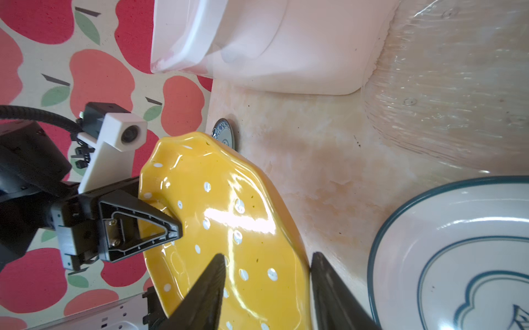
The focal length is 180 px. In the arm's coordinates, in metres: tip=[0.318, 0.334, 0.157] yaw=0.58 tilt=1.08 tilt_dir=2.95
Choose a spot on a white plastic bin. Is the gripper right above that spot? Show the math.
White plastic bin: at (285, 46)
Spot straight below the gripper: (374, 233)
Error right in the image ≈ 0.003 m
Error up in the image ≈ 0.125 m
Image right, in the arm's axes = (cos(yaw), sin(yaw)) = (cos(0.58), sin(0.58)) = (0.836, 0.548)
Image up, in the arm's axes = (-sin(yaw), cos(yaw)) = (-0.548, 0.836)
Move = error right * image right + error up * image up = 0.003 * (0.836, 0.548) + 0.125 * (-0.548, 0.836) = (-0.066, 0.106) m
New position = tip + move = (0.318, 0.334) + (-0.066, 0.106) = (0.252, 0.440) m
Length of the move = sqrt((-0.066)^2 + 0.106^2) = 0.125 m
Lined up (within 0.02 m)? 0.125 >= 0.02, so no
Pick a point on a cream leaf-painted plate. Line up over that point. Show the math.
Cream leaf-painted plate: at (449, 266)
Spot straight below the gripper: (374, 233)
Error right in the image ≈ 0.044 m
Error up in the image ≈ -0.018 m
Image right, in the arm's axes = (cos(yaw), sin(yaw)) = (cos(0.58), sin(0.58)) = (0.836, 0.548)
Image up, in the arm's axes = (-sin(yaw), cos(yaw)) = (-0.548, 0.836)
Move = error right * image right + error up * image up = 0.044 * (0.836, 0.548) + (-0.018) * (-0.548, 0.836) = (0.047, 0.009) m
New position = tip + move = (0.318, 0.334) + (0.047, 0.009) = (0.365, 0.343) m
Length of the move = sqrt(0.047^2 + 0.009^2) = 0.048 m
Lined up before the move (within 0.02 m)? 0.048 >= 0.02, so no
